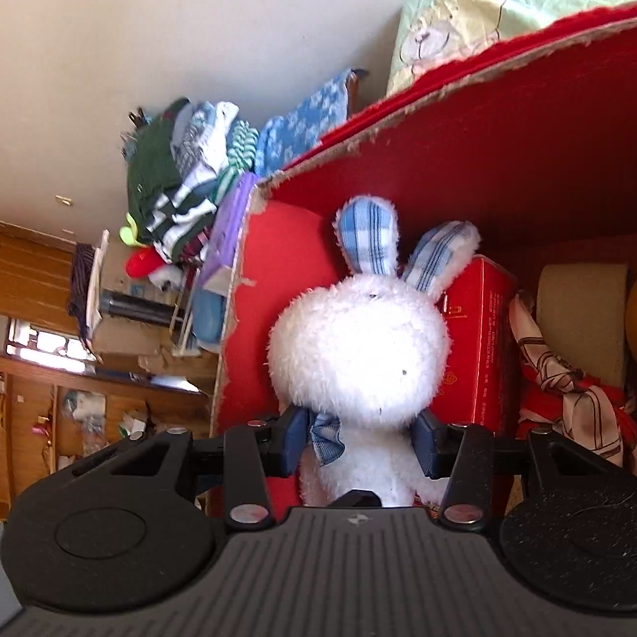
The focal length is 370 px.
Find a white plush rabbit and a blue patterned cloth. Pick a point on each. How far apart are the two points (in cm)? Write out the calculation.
White plush rabbit: pixel (358, 350), depth ≈ 12.2 cm
Blue patterned cloth: pixel (290, 135), depth ≈ 51.4 cm
Offset across the image ≈ 31.3 cm
Depth offset = 51.4 - 12.2 = 39.2 cm
Total distance = sqrt(offset across the image^2 + depth offset^2) = sqrt(31.3^2 + 39.2^2) = 50.2 cm
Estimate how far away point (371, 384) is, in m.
0.122
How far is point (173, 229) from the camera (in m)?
0.565
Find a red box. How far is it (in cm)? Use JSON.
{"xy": [478, 385], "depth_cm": 15.1}
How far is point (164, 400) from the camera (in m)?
2.222
